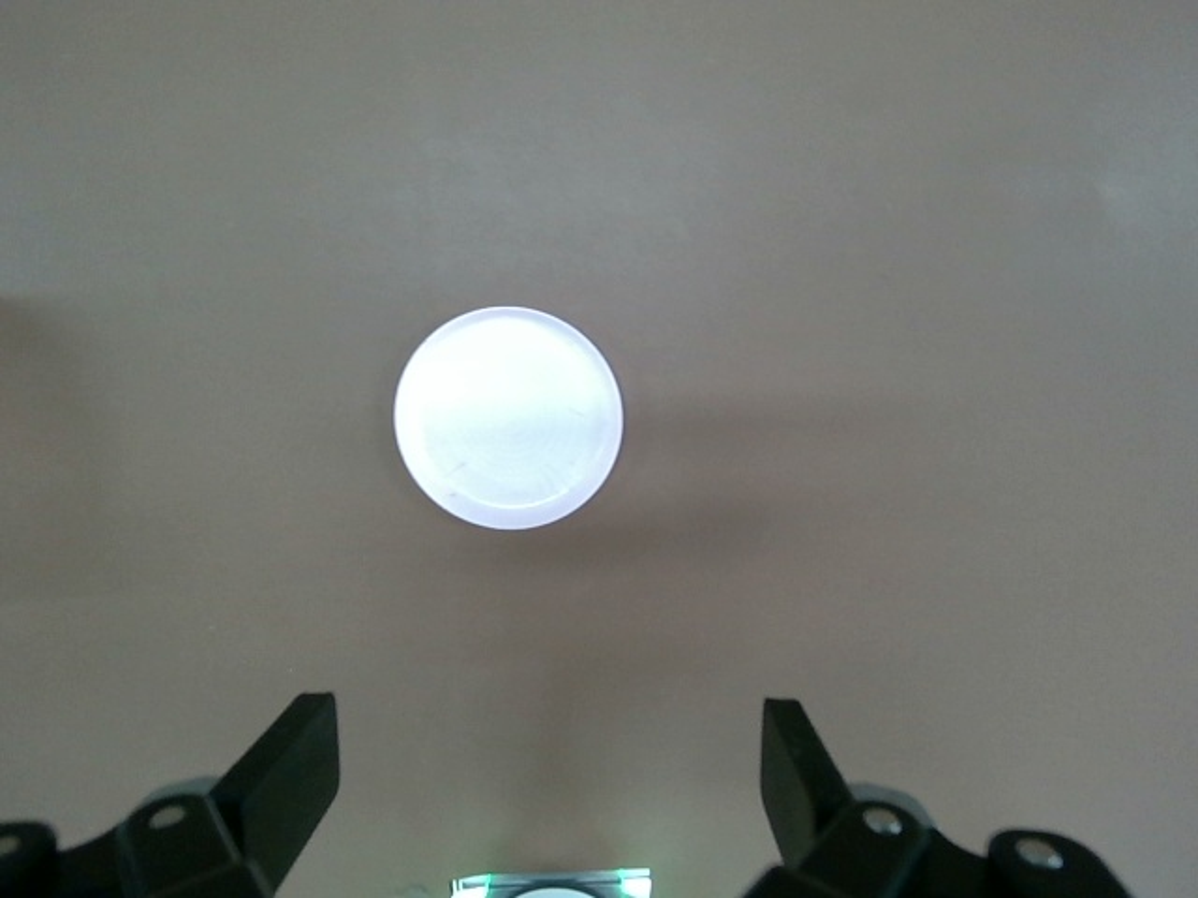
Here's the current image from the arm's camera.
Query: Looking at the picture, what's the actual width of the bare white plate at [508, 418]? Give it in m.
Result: around 0.187 meters
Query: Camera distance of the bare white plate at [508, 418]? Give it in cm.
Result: around 60.5 centimeters
